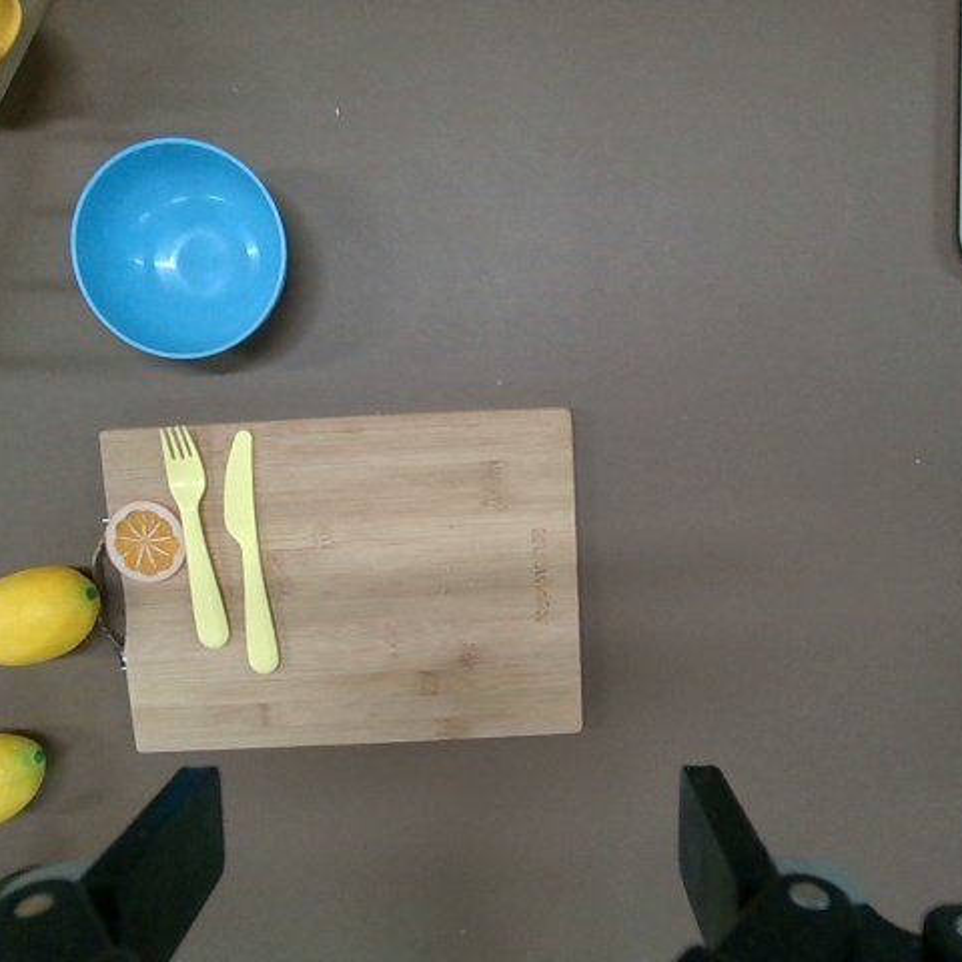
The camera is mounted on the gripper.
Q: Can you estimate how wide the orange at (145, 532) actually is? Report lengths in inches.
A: 2.2 in
